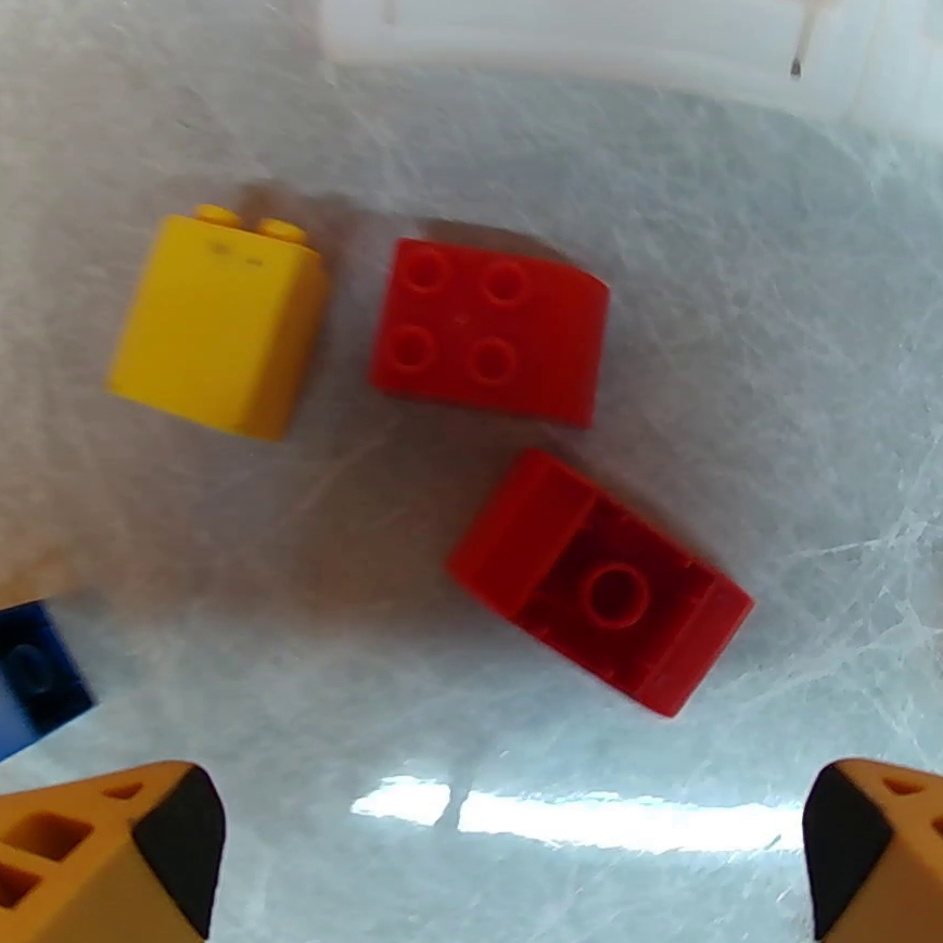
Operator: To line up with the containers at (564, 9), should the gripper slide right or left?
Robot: right
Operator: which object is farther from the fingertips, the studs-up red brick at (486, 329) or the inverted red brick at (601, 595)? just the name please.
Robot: the studs-up red brick
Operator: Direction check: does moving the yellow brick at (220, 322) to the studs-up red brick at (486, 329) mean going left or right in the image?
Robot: right
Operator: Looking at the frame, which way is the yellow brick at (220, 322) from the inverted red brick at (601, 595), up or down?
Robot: up
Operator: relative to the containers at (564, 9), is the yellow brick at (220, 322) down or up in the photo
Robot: down
